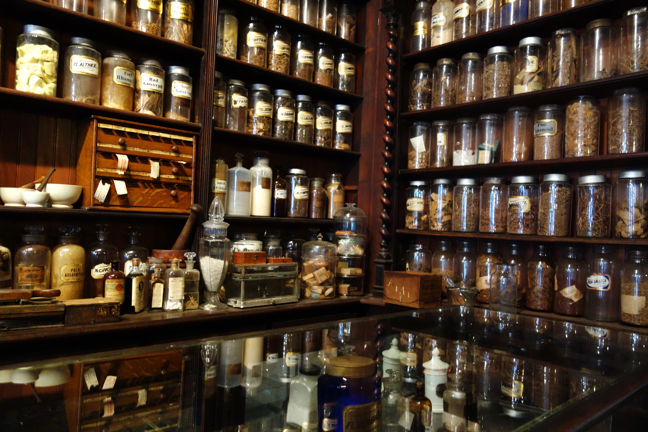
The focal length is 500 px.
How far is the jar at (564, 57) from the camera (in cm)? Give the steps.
Endpoints: (564, 27), (562, 85)
Physical size: about 24.2 cm
Size in pixels = sqrt((564 - 562)^2 + (85 - 27)^2) = 58 px
Depth = focal length * physical size / size in pixels = 500 * 24.2 / 58 = 208.6 cm
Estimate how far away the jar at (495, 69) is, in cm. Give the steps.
Endpoints: (499, 45), (496, 97)
Physical size: about 24.0 cm
Size in pixels = sqrt((499 - 496)^2 + (97 - 45)^2) = 52 px
Depth = focal length * physical size / size in pixels = 500 * 24.0 / 52 = 230.8 cm
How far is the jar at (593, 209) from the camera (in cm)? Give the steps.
Endpoints: (594, 174), (592, 237)
Physical size: about 24.2 cm
Size in pixels = sqrt((594 - 592)^2 + (237 - 174)^2) = 63 px
Depth = focal length * physical size / size in pixels = 500 * 24.2 / 63 = 192.1 cm
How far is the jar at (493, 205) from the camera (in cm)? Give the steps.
Endpoints: (494, 177), (492, 232)
Physical size: about 27.7 cm
Size in pixels = sqrt((494 - 492)^2 + (232 - 177)^2) = 55 px
Depth = focal length * physical size / size in pixels = 500 * 27.7 / 55 = 251.8 cm
